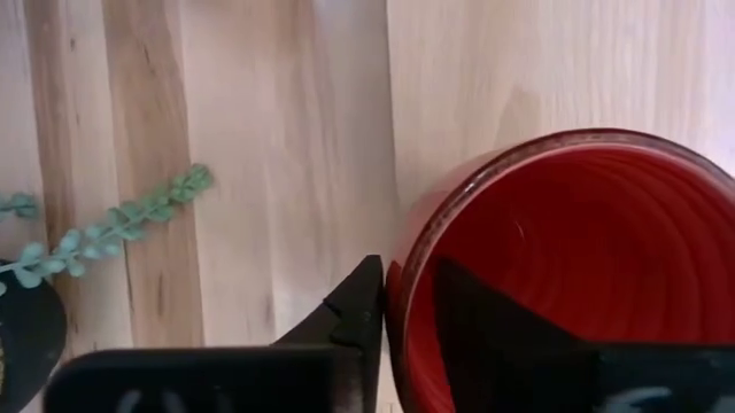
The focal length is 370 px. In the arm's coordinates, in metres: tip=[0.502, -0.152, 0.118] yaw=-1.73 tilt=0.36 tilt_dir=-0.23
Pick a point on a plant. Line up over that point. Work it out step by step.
Plant: pixel (93, 242)
Going straight down, the gripper lands at: (410, 270)
Gap right in the image ≈ -0.162 m
Gap up in the image ≈ -0.002 m
Image right, in the arm's axes = (cos(yaw), sin(yaw)) = (cos(-1.73), sin(-1.73)) = (-0.159, -0.987)
Image up, in the arm's axes = (-sin(yaw), cos(yaw)) = (0.987, -0.159)
Move = gap right · image right + gap up · image up = -0.162 · (-0.159, -0.987) + (-0.002) · (0.987, -0.159) = (0.024, 0.160) m
Target = tip + move = (0.502, -0.152) + (0.024, 0.160) = (0.526, 0.008) m
Distance to move = √(0.024² + 0.160²) = 0.162 m
Lined up already (within 0.02 m)? 0.162 ≥ 0.02, so no
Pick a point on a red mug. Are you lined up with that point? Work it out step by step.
Red mug: pixel (582, 217)
Going straight down, the gripper lands at: (410, 270)
Gap right in the image ≈ 0.060 m
Gap up in the image ≈ 0.015 m
Image right, in the arm's axes = (cos(yaw), sin(yaw)) = (cos(-1.73), sin(-1.73)) = (-0.159, -0.987)
Image up, in the arm's axes = (-sin(yaw), cos(yaw)) = (0.987, -0.159)
Move = gap right · image right + gap up · image up = 0.060 · (-0.159, -0.987) + 0.015 · (0.987, -0.159) = (0.005, -0.062) m
Target = tip + move = (0.502, -0.152) + (0.005, -0.062) = (0.507, -0.214) m
Distance to move = √(0.005² + (-0.062)²) = 0.062 m
Lined up (within 0.02 m)? 0.062 ≥ 0.02, so no
